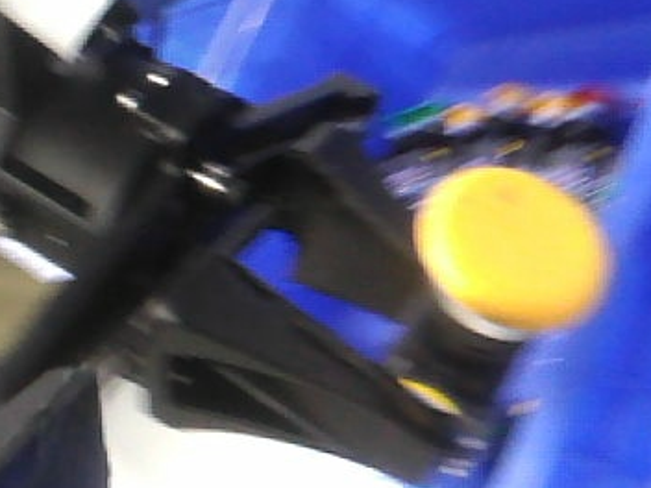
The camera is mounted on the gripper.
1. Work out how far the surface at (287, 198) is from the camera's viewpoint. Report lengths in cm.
25.7
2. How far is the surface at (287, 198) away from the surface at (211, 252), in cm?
4.2
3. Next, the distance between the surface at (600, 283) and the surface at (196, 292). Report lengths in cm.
9.0
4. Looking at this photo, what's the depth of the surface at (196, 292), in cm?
21.2
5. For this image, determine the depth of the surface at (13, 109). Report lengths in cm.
22.7
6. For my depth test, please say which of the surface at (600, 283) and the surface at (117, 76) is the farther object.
surface at (117, 76)
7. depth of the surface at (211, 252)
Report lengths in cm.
22.1
